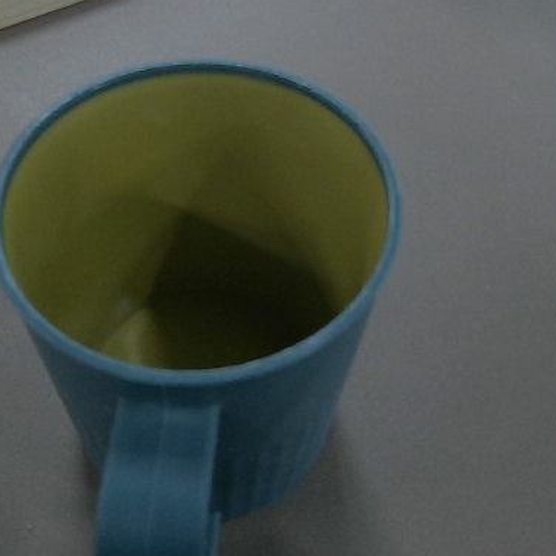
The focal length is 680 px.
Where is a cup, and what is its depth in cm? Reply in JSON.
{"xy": [194, 218], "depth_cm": 19.5}
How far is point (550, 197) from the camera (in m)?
0.27
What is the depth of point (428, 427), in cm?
20.8
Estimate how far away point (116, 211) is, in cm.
18.0
